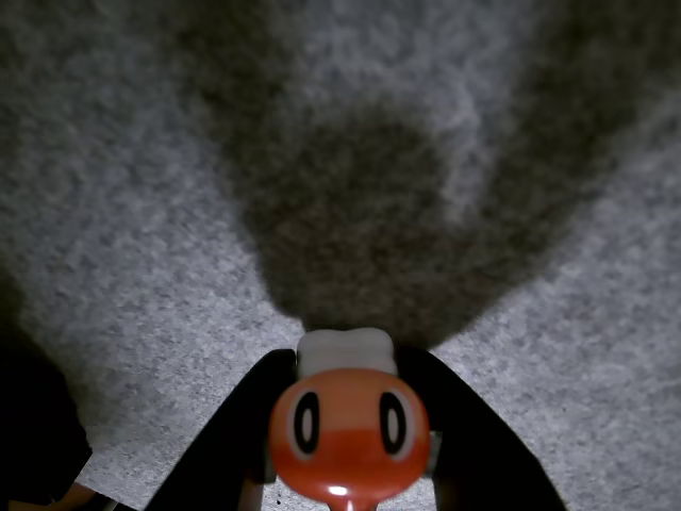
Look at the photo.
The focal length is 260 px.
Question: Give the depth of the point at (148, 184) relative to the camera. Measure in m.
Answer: about 0.07 m

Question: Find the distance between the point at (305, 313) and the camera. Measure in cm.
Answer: about 10 cm

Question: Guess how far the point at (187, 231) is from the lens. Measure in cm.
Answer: about 8 cm

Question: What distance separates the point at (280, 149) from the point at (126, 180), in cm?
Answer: about 5 cm

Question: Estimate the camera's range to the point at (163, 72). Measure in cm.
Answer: about 6 cm

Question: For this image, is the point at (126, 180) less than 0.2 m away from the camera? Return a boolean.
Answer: true

